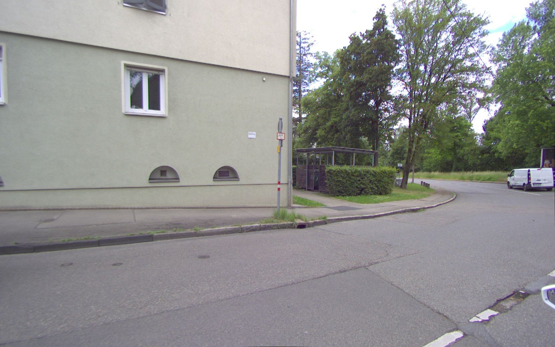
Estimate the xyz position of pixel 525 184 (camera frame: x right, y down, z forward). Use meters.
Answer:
(21.49, 0.71, 24.82)

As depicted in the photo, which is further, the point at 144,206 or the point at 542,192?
the point at 542,192

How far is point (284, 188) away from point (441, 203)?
906 centimetres

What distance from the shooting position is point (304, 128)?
1364 inches

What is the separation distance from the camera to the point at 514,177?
2680 centimetres

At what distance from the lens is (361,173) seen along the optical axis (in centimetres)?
1716

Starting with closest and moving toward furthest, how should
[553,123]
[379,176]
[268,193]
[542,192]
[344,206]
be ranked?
[268,193] → [344,206] → [379,176] → [542,192] → [553,123]

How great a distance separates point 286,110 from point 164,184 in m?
5.01

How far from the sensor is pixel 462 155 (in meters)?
53.6

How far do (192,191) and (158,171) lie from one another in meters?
1.25

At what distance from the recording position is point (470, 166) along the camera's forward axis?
55093 millimetres

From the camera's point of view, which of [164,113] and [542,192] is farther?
[542,192]

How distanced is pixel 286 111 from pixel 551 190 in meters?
23.5

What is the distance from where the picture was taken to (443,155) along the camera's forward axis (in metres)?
62.5

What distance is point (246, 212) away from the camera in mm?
8706

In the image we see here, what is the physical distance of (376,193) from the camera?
16.7m

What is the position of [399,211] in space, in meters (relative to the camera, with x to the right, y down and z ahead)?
(4.82, 1.38, 11.51)

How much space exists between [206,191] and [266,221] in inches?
111

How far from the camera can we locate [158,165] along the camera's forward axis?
9.29 m

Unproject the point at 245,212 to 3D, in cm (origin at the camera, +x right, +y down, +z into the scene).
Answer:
(-108, 110, 889)

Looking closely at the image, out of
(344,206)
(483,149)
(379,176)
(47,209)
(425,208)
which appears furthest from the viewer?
(483,149)

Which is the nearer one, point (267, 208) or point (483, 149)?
point (267, 208)

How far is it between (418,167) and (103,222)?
2836 inches
